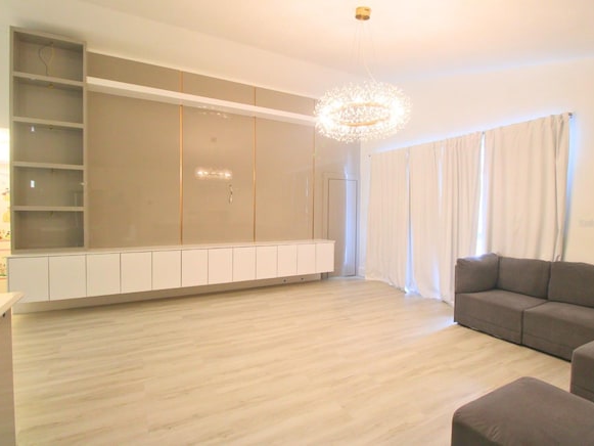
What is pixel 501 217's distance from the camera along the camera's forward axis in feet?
14.2

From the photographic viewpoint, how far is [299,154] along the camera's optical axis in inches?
247

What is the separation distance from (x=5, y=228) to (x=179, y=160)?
3.21 metres

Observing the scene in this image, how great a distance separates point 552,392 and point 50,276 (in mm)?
5192

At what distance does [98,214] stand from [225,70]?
2.99m

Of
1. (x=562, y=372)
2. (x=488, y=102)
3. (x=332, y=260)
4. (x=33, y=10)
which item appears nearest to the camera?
(x=562, y=372)

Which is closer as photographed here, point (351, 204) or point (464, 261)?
point (464, 261)

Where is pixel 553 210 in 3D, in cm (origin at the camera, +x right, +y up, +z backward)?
(313, 16, -376)

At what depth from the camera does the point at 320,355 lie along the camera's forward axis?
10.3ft

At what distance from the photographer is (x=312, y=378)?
271 cm

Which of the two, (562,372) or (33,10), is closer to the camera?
(562,372)

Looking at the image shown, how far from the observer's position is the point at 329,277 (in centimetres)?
664

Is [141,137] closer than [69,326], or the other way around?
[69,326]

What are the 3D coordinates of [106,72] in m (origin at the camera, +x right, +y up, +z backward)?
(-2.82, 2.24, -4.43)

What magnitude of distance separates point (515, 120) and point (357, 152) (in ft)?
10.3

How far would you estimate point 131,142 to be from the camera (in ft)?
15.5

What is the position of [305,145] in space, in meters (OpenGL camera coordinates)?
(0.17, 1.61, -6.33)

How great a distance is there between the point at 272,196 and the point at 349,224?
1.94m

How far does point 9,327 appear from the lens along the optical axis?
69.9 inches

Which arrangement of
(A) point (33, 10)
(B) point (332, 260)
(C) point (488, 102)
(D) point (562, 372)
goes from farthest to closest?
(B) point (332, 260)
(C) point (488, 102)
(A) point (33, 10)
(D) point (562, 372)

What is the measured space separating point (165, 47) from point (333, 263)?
477cm

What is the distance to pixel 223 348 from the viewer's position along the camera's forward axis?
328 cm

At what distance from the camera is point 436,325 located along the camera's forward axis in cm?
401
